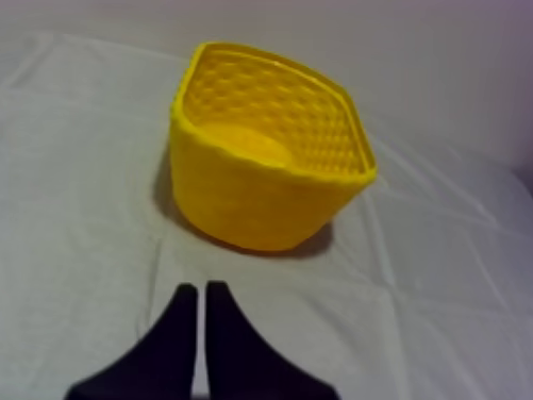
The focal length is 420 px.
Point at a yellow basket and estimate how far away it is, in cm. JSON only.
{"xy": [294, 148], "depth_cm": 48.9}
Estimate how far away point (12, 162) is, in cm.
36.5
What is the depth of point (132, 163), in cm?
40.9
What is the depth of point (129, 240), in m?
0.340
